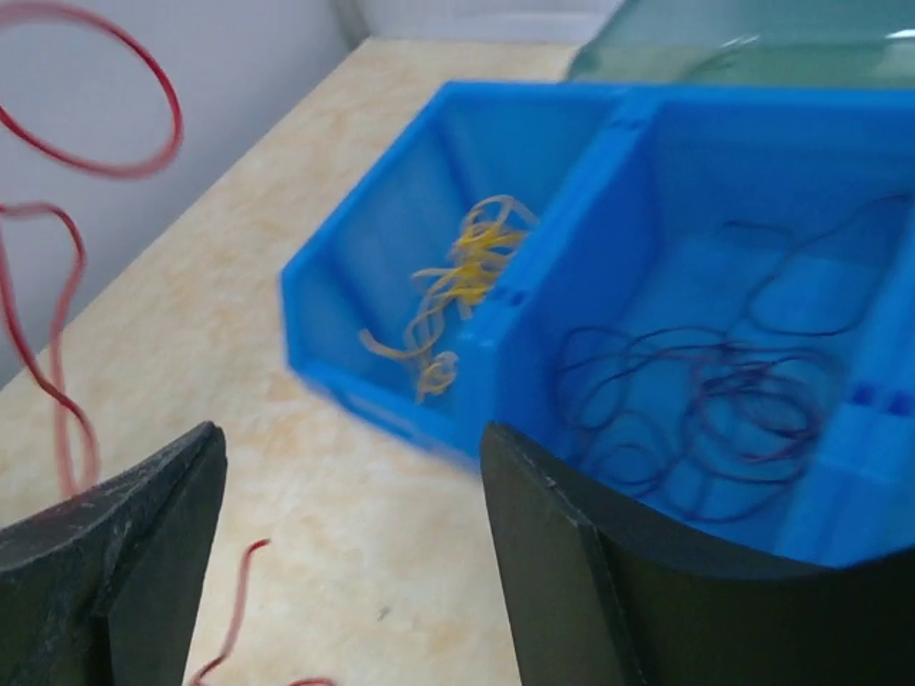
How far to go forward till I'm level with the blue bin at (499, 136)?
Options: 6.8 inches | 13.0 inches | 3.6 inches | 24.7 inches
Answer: 13.0 inches
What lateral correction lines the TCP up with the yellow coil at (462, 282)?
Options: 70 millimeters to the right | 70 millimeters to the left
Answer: 70 millimeters to the right
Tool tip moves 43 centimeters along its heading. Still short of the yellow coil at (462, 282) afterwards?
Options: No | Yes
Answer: No
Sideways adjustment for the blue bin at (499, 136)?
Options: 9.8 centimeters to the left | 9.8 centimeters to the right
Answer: 9.8 centimeters to the right
